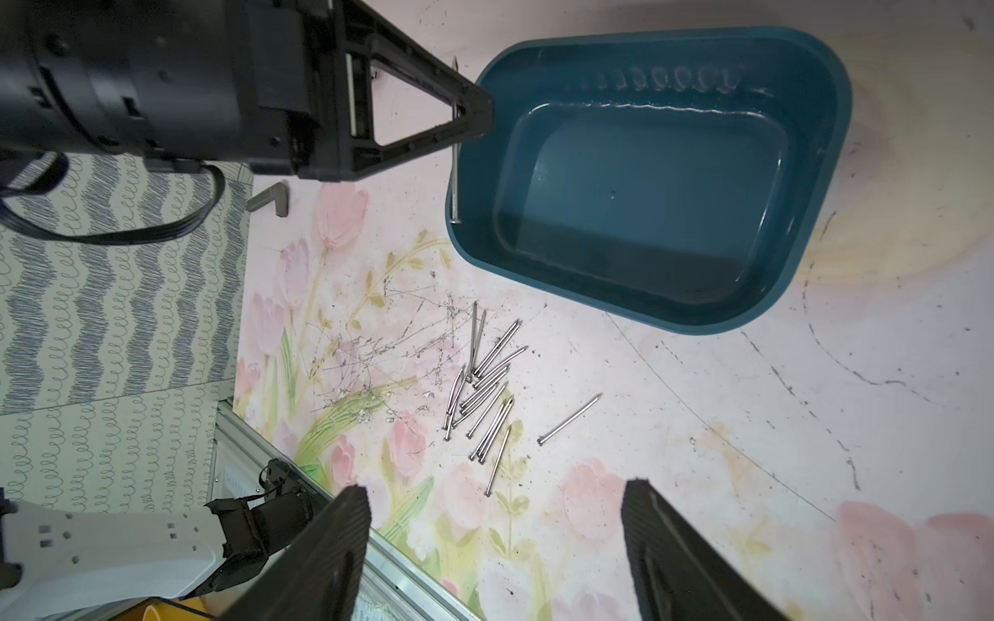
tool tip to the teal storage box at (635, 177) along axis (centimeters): 23.4
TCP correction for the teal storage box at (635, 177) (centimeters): right 11.4; up 4.7
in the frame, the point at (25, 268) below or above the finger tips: above
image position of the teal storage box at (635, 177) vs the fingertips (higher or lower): higher
